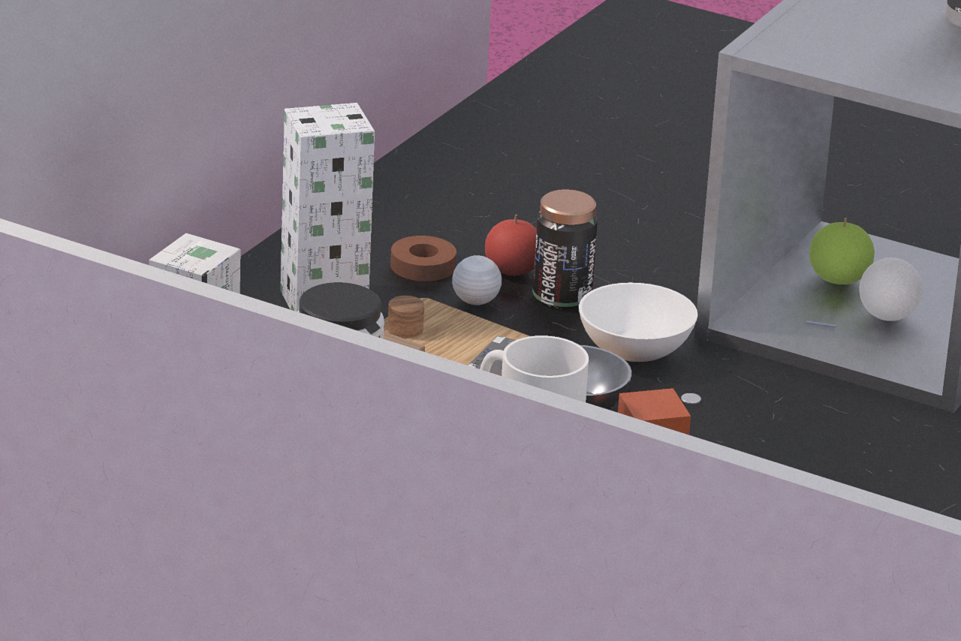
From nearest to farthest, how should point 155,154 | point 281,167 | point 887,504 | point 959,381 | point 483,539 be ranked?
point 887,504, point 483,539, point 959,381, point 155,154, point 281,167

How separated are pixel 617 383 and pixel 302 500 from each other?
0.714 m

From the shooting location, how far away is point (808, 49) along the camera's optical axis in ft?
11.836

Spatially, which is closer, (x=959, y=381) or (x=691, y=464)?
(x=691, y=464)

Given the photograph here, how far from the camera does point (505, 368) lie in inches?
135.81

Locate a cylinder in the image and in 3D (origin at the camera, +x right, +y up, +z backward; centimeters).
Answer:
[405,316], at (-7.8, 0.4, -370.0)

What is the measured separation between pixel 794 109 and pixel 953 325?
1.111 ft

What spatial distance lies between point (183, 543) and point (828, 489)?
24.66 inches

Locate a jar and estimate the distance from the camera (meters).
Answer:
[564,248], 3.747 meters

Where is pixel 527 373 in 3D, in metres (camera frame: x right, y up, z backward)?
(0.045, -0.051, -3.429)

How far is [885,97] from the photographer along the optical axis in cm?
352.0

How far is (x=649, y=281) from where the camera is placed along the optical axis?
385.3 centimetres

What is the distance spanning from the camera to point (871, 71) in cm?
356.7

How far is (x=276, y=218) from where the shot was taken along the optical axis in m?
4.325

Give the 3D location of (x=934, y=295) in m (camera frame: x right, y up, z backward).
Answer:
(0.487, 0.027, -3.823)

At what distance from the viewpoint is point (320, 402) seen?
9.527 feet

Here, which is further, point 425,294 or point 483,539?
point 425,294

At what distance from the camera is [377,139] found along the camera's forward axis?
4.504 m

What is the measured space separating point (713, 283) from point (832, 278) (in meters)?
0.167
